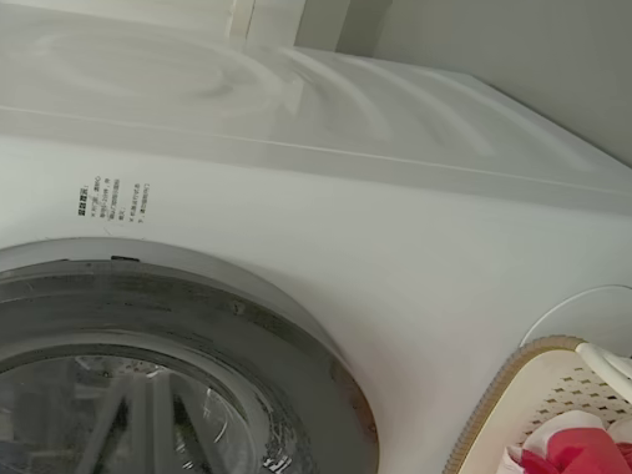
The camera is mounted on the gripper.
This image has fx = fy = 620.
Prompt: Which has the larger distance to the camera, the point at (x=527, y=31) or the point at (x=397, y=455)?
Response: point at (x=527, y=31)

Prompt: Has the point at (x=281, y=201) got more than 200 mm of space between it and the camera?
Response: yes

Prompt: How far is the point at (x=404, y=127) to the point at (x=322, y=286)? Report lengths in millimetres. Just the number.
Response: 177

Prompt: Can you tell how far the point at (x=80, y=84) is from the camera? Report lengths in millimetres. Just the number.
Response: 495

